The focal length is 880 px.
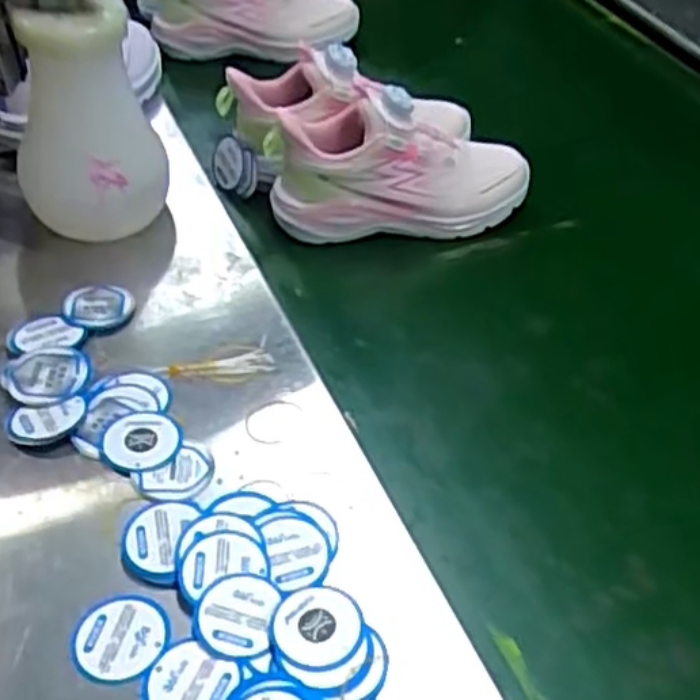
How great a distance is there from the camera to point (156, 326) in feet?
2.032

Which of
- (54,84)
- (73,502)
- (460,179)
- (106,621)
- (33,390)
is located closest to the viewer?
(106,621)

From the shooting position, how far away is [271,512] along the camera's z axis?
1.674ft

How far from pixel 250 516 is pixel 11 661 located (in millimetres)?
143

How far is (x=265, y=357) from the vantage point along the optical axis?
604mm

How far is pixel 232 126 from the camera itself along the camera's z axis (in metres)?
0.767

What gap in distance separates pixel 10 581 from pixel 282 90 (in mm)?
452

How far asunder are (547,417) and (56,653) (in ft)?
1.129

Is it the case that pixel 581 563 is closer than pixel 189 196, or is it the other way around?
pixel 581 563

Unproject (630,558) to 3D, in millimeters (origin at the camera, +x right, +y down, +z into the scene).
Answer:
(172, 128, 528)

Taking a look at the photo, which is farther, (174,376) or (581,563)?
(174,376)

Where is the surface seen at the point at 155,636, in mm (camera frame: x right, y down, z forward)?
(-101, 150, 458)

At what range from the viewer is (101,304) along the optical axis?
634 mm

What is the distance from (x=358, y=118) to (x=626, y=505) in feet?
1.153

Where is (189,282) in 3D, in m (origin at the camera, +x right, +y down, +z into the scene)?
(-0.118, -0.049, 0.657)

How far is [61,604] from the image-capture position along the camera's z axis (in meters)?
0.470

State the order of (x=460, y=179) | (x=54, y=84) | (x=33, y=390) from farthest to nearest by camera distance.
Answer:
1. (x=460, y=179)
2. (x=54, y=84)
3. (x=33, y=390)

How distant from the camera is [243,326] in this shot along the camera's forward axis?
2.046 ft

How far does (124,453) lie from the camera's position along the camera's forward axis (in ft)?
1.772

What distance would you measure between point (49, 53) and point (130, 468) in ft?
0.945

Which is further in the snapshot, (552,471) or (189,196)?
(189,196)

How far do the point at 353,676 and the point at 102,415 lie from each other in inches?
9.26

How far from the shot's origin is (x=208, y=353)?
0.605 metres
